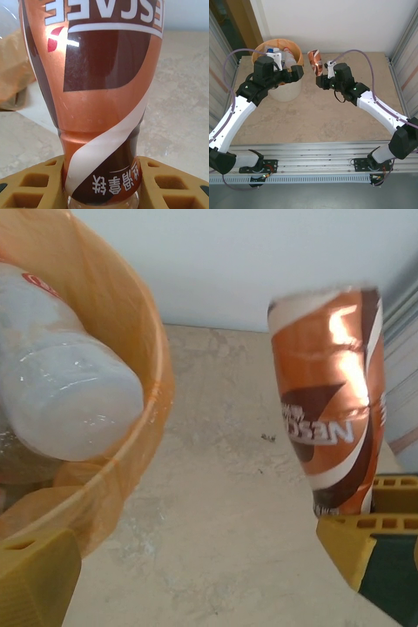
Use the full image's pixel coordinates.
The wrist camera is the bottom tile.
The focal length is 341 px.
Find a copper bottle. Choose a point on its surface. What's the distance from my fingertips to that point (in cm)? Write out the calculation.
Where the fingertips would meet: pixel (244, 539), depth ≈ 9.4 cm
Copper bottle: pixel (336, 401), depth ≈ 17.1 cm
Ahead = object depth - fingertip depth = 17.1 - 9.4 = 7.7 cm
Right of the fingertips ≈ 4.7 cm
Down from the fingertips ≈ -4.2 cm
Total distance = √(ahead² + right² + down²) = √(7.7² + 4.7² + (-4.2)²) = 10.0 cm
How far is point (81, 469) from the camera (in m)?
0.148
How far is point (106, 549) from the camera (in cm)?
39.4
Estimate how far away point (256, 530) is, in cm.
49.7
